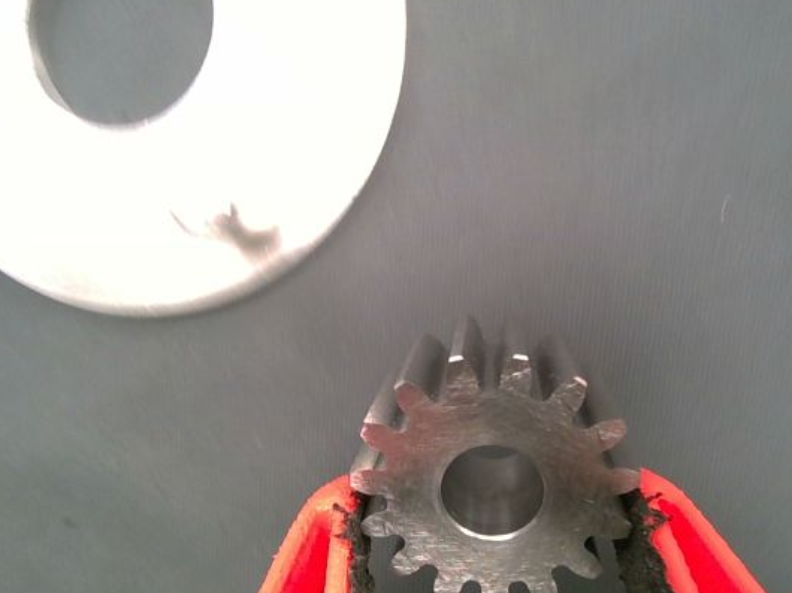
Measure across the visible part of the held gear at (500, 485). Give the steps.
Actual size: about 3.8 cm
Edge pixels: (406, 363), (562, 565)
Size in the image = sqrt((562 - 406)^2 + (565 - 363)^2) = 255 px
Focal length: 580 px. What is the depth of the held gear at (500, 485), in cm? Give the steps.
Distance = focal length * actual size / size in the image = 580 * 3.8 / 255 = 8.6 cm
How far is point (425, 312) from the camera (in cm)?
14.1
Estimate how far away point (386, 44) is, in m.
0.13
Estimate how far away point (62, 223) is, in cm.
14.1
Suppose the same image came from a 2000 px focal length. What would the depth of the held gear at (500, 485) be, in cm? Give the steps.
Distance = focal length * actual size / size in the image = 2000 * 3.8 / 255 = 29.8 cm
